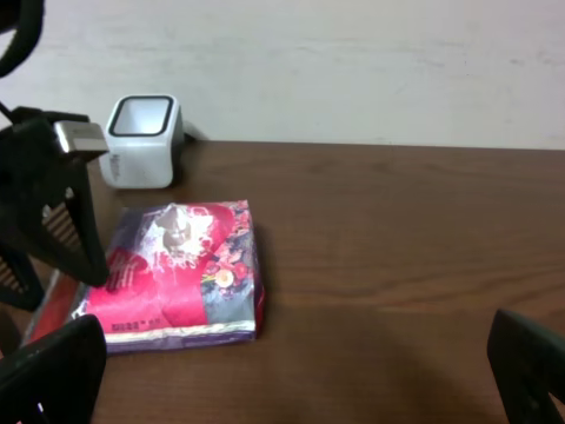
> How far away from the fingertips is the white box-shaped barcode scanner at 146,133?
~0.425 metres
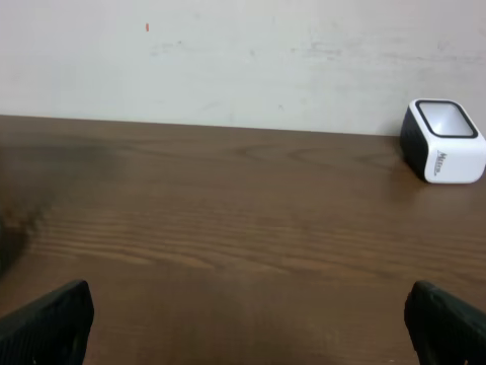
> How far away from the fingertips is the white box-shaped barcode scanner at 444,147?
~0.441 metres
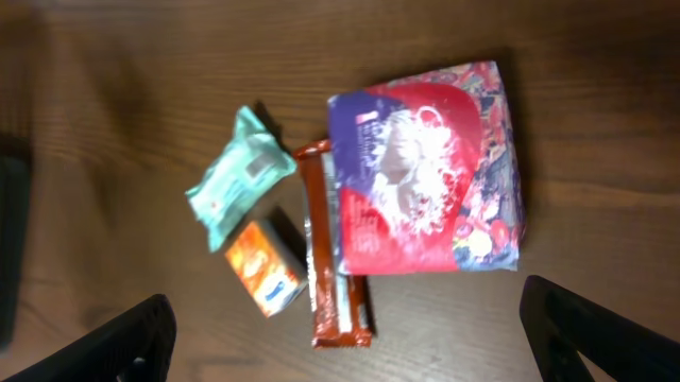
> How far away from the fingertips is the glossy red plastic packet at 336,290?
~0.192 metres
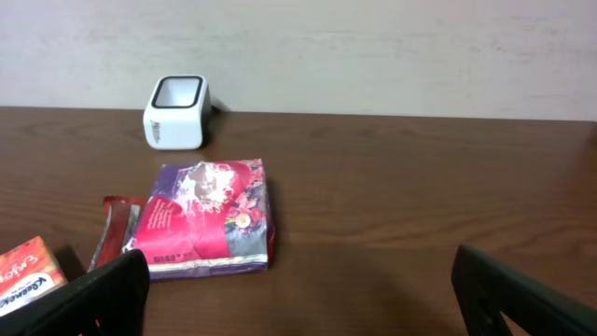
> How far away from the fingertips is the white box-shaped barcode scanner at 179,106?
~0.423 metres
